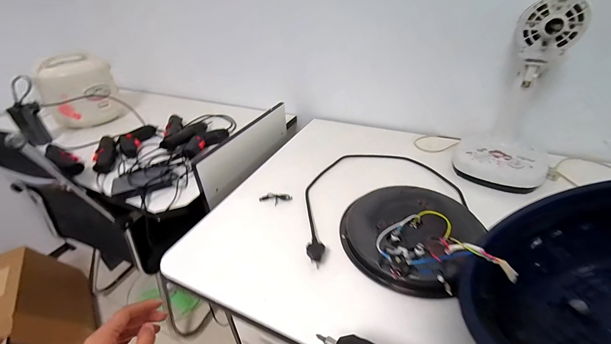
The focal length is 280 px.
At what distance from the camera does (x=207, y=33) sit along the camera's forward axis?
1.10 meters

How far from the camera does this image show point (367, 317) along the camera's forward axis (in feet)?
1.34

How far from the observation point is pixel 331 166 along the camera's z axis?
72.5 cm

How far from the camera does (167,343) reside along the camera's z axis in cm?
105.7

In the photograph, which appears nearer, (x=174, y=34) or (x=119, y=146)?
(x=119, y=146)

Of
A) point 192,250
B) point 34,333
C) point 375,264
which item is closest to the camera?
point 375,264

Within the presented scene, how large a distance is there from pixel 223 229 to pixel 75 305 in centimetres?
104.5

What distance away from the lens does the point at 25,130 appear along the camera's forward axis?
88.2cm

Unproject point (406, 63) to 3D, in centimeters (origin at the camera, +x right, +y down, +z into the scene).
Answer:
(31.7, -34.1, 88.2)

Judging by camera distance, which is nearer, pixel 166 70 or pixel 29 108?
pixel 29 108

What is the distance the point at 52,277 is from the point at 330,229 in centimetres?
125.5

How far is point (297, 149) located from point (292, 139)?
0.06 metres

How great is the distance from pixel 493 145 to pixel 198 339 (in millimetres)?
1233

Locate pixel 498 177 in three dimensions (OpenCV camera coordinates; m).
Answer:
(0.429, 0.012, 0.622)

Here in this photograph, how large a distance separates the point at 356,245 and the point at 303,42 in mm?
806

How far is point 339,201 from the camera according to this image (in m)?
0.61

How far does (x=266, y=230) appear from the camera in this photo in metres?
0.57

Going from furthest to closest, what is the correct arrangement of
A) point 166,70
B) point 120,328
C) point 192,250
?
point 166,70 > point 192,250 > point 120,328

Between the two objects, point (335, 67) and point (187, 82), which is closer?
point (335, 67)

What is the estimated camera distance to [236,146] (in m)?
0.73

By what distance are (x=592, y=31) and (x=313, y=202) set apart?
2.293 ft

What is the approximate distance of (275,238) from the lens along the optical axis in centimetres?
55.1

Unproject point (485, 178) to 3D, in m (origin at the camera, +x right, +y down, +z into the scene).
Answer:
(0.404, 0.014, 0.629)
